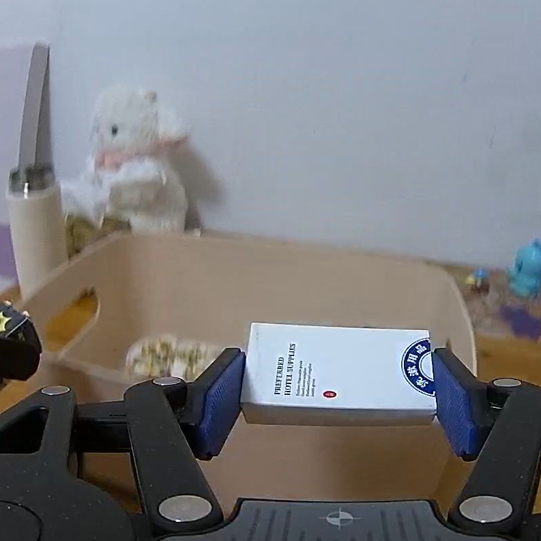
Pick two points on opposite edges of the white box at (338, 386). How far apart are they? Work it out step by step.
Real span ≈ 2.7 cm
Edges: (337, 423), (341, 327)
Apparent span = √((341 − 337)² + (423 − 327)²) = 96 px
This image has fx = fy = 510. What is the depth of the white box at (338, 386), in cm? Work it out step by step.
Distance from the camera = focal length × real span / apparent span = 510 × 2.7 / 96 = 14.3 cm
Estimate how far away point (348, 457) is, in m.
0.25
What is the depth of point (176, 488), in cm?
6.1
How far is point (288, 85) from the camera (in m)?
0.67
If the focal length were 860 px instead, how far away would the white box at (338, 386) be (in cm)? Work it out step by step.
Distance from the camera = focal length × real span / apparent span = 860 × 2.7 / 96 = 24.2 cm
